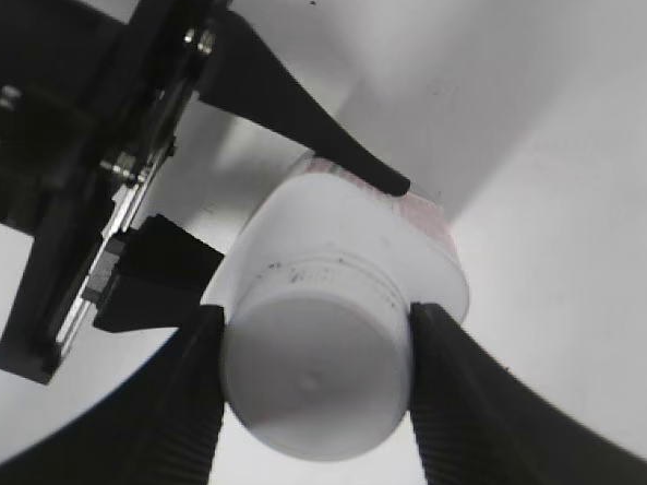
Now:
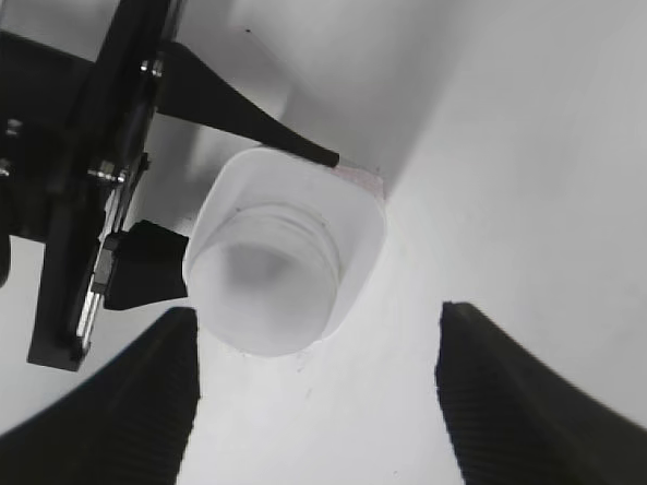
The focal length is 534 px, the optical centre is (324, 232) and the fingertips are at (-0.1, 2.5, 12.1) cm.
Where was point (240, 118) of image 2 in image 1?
[300, 120]
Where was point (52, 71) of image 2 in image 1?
[70, 24]
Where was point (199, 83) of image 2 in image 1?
[255, 72]
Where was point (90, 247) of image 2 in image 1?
[89, 245]
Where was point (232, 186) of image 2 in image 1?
[284, 218]
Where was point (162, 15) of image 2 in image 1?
out of view
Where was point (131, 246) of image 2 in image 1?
[140, 254]
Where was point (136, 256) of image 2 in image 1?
[146, 271]
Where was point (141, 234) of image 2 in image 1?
[154, 237]
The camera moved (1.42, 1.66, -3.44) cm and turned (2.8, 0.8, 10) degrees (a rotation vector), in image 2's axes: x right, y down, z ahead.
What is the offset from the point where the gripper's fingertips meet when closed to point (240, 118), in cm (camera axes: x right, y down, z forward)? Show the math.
In image 1: (300, 120)
Lens distortion: small
With the camera's turn undone = (300, 120) rotated by (-2.8, -0.8, -10) degrees = (276, 153)
Parallax in x = 276 - 240 = 36 px
Pixels from centre = 276 - 324 = -48 px
Depth = (focal length * move right - pixels from centre * move ahead) / parallax = (534 * 1.42 - (-48) * (-3.44)) / 36 = (758.28 - 165.12) / 36 = 593.16 / 36 = 16.5 cm
Right of the camera = (x - centre x) * depth / focal length = (240 - 324) * 16.5 / 534 = -2.6 cm
Down from the camera = (y - centre y) * depth / focal length = (118 - 232) * 16.5 / 534 = -3.5 cm
From the fingertips = (right, down, depth) - fingertips = (-2.6, -3.5, 16.5) - (-0.1, 2.5, 12.1) = (-2.5, -6.0, 4.4) cm
Between the fingers? no
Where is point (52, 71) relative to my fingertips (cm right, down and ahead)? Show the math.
In image 1: (70, 24)
Lens distortion: small
With the camera's turn undone = (70, 24) rotated by (-2.8, -0.8, -10) degrees = (35, 99)
Parallax in y = 99 - 71 = 28 px
Pixels from centre = 99 - 232 = -133 px
Depth = (focal length * move down - pixels from centre * move ahead) / parallax = (534 * 1.66 - (-133) * (-3.44)) / 28 = (886.44 - 457.52) / 28 = 428.92 / 28 = 15.3 cm
Right of the camera = (x - centre x) * depth / focal length = (52 - 324) * 15.3 / 534 = -7.8 cm
Down from the camera = (y - centre y) * depth / focal length = (71 - 232) * 15.3 / 534 = -4.6 cm
From the fingertips = (right, down, depth) - fingertips = (-7.8, -4.6, 15.3) - (-0.1, 2.5, 12.1) = (-7.7, -7.1, 3.2) cm
Between the fingers? no
